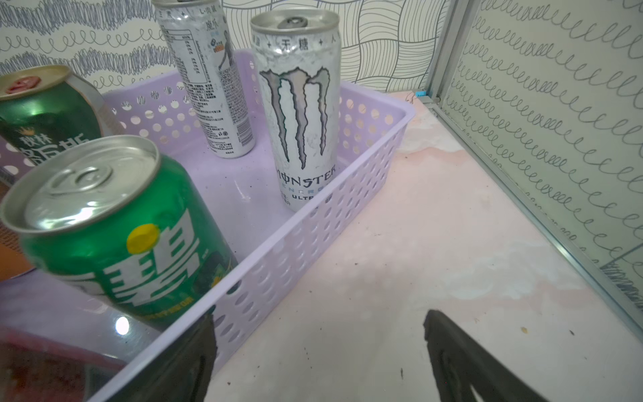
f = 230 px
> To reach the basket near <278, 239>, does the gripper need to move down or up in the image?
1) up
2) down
1) up
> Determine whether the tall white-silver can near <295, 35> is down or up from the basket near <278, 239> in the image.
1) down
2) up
2) up
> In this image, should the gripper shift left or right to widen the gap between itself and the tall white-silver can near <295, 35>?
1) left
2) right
2) right
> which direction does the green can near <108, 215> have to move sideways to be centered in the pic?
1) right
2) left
1) right
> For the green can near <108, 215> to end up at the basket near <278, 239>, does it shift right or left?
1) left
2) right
2) right
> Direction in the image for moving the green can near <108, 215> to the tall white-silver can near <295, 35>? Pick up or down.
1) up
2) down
1) up
